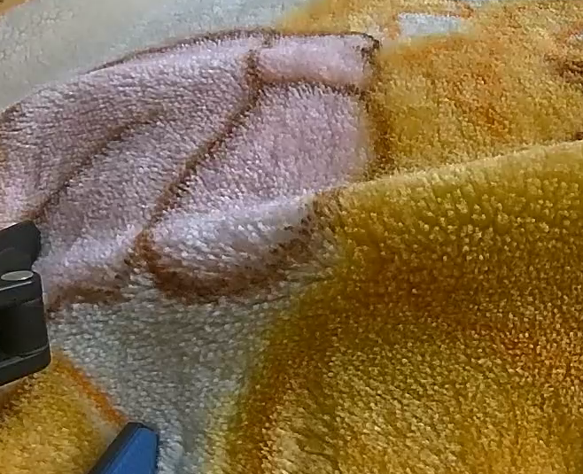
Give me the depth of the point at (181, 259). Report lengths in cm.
12.8 cm
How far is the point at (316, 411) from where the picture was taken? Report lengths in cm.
10.4 cm
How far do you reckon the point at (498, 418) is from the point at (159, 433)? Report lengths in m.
0.070 m
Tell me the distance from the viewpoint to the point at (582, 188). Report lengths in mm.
110 mm
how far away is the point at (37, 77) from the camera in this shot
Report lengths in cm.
21.0 cm
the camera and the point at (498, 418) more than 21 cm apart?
No
